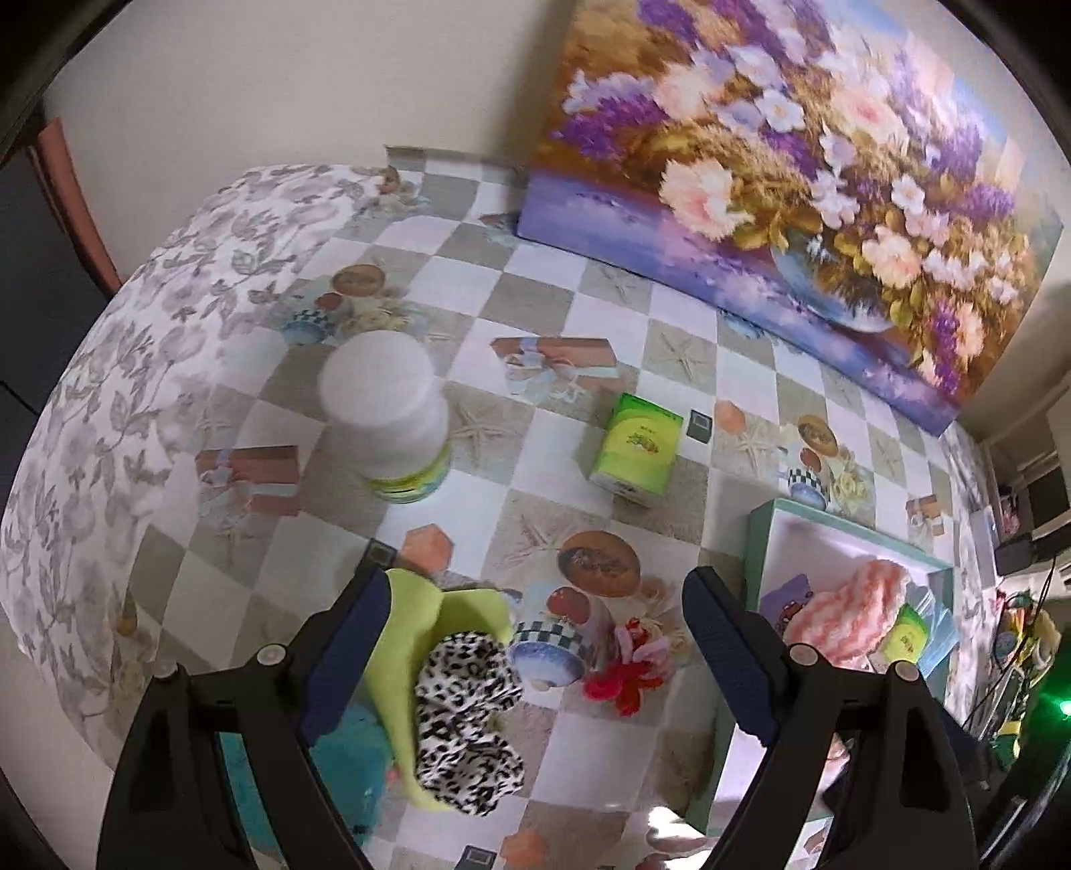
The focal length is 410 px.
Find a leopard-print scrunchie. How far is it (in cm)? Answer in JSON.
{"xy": [469, 723], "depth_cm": 16.6}
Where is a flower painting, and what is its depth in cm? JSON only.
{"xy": [804, 175], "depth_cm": 23.6}
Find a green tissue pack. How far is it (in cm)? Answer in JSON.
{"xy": [640, 449], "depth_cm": 25.8}
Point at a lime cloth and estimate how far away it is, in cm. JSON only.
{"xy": [416, 643], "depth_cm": 18.2}
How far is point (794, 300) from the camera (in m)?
0.33
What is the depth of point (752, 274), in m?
0.32
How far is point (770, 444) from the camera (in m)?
0.30
